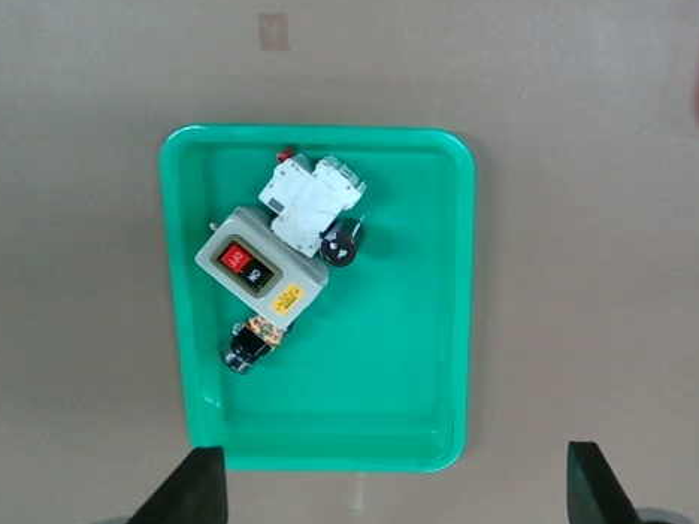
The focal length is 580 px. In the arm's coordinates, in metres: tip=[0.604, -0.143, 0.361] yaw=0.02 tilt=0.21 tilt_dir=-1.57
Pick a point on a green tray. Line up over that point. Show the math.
Green tray: pixel (363, 387)
Spot straight below the gripper: (425, 187)
Offset right in the image: about -0.065 m
Offset up in the image: about -0.199 m
Image right, in the arm's axes = (cos(yaw), sin(yaw)) = (cos(0.02), sin(0.02)) = (1.000, 0.020)
Image up, in the arm's axes = (-sin(yaw), cos(yaw)) = (-0.020, 1.000)
Move = offset right * image right + offset up * image up = -0.065 * (1.000, 0.020) + (-0.199) * (-0.020, 1.000) = (-0.061, -0.200) m
New position = tip + move = (0.604, -0.143) + (-0.061, -0.200) = (0.543, -0.343) m
Length of the move = sqrt((-0.061)^2 + (-0.200)^2) = 0.209 m
Lined up already (within 0.02 m)? 0.209 >= 0.02, so no
